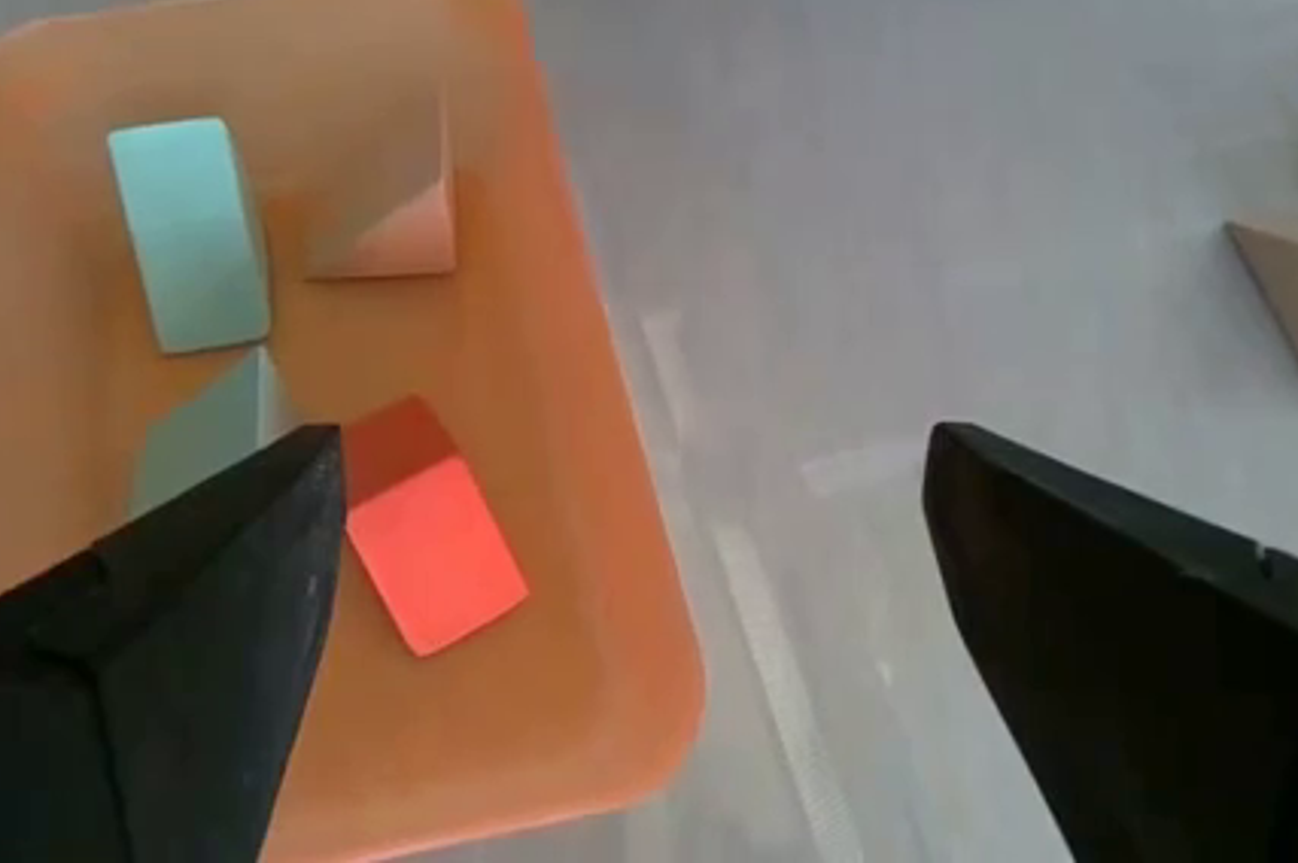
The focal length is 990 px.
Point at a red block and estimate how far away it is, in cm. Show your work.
Pixel: (436, 548)
Endpoints: (364, 420), (475, 629)
Size in pixels = sqrt((475 - 364)**2 + (629 - 420)**2) = 237 px
Physical size ~ 5.6 cm
Depth = focal length * physical size / size in pixels = 990 * 5.6 / 237 = 23.4 cm
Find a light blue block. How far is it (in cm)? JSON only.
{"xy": [186, 226], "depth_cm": 24.6}
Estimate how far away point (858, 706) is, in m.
0.216
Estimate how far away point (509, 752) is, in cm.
21.2
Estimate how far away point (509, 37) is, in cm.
23.1
